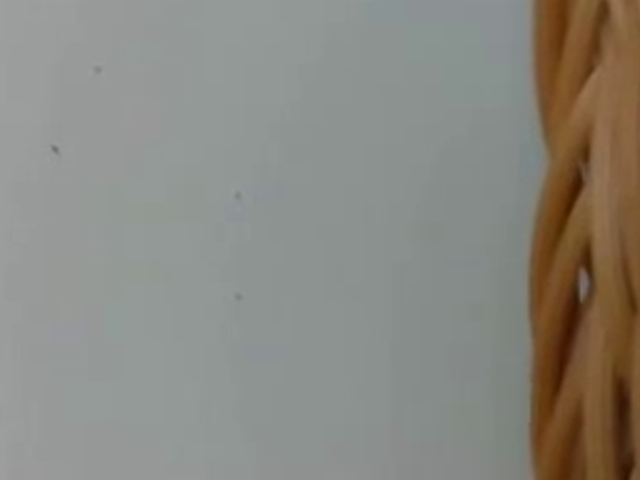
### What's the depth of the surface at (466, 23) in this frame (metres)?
0.262 metres.

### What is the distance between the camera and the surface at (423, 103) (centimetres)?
25.8 centimetres.

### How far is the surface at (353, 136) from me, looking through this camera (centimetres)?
25.2 centimetres.

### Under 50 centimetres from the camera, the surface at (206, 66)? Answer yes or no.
Yes.

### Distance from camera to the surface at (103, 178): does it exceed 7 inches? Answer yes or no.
Yes.

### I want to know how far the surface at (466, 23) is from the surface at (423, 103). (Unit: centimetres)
1.6 centimetres.

